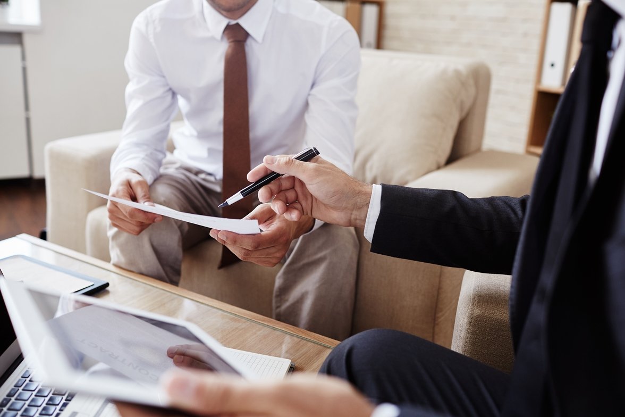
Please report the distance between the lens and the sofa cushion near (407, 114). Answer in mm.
1722mm.
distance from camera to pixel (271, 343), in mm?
1144mm.
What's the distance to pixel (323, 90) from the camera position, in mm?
1547mm.
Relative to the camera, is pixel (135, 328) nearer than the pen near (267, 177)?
Yep.
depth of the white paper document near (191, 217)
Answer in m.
1.130m.
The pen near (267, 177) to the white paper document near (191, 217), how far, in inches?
5.3in.
